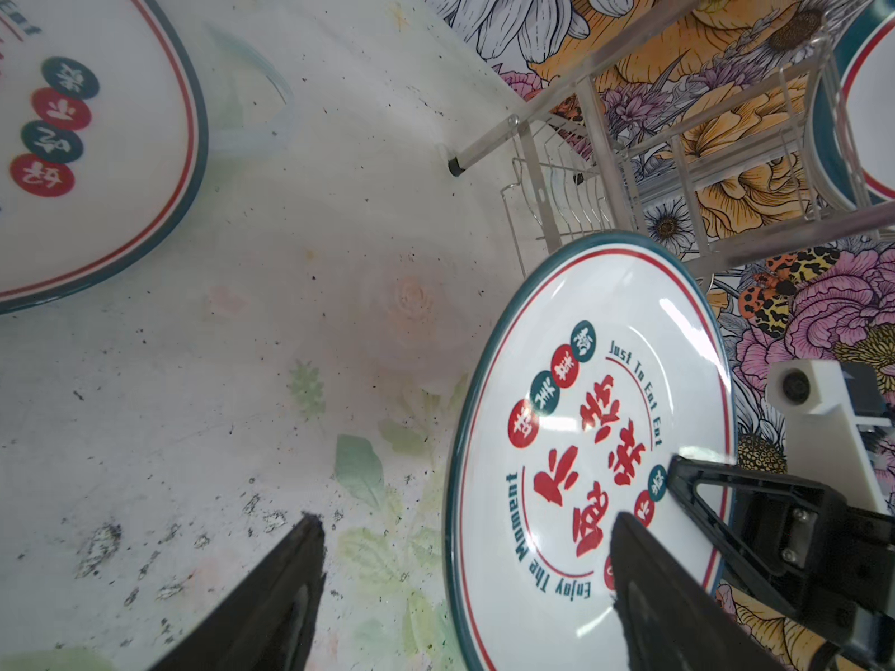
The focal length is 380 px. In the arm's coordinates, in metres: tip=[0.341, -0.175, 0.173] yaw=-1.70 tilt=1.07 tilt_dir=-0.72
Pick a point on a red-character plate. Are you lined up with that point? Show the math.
Red-character plate: at (601, 383)
Spot straight below the gripper: (245, 507)
Offset right in the image ~ 0.095 m
Offset up in the image ~ 0.052 m
Image right, in the arm's axes = (cos(yaw), sin(yaw)) = (cos(-1.70), sin(-1.70)) = (-0.129, -0.992)
Image up, in the arm's axes = (-sin(yaw), cos(yaw)) = (0.992, -0.129)
Move = offset right * image right + offset up * image up = 0.095 * (-0.129, -0.992) + 0.052 * (0.992, -0.129) = (0.039, -0.101) m
Target = tip + move = (0.341, -0.175) + (0.039, -0.101) = (0.380, -0.276) m
Length of the move = sqrt(0.039**2 + (-0.101)**2) = 0.108 m
Lined up (within 0.02 m)? 0.108 >= 0.02, so no
